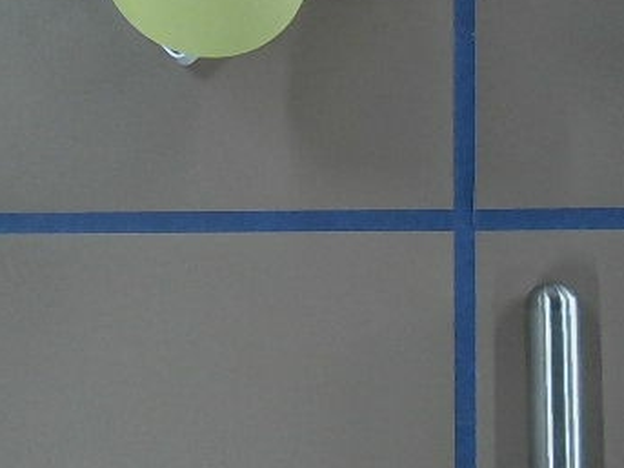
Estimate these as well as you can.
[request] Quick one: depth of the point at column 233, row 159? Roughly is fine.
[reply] 40 centimetres
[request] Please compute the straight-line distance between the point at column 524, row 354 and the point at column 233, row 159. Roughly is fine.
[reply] 16 centimetres
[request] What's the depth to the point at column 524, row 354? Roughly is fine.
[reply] 38 centimetres
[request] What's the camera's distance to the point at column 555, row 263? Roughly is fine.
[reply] 38 centimetres
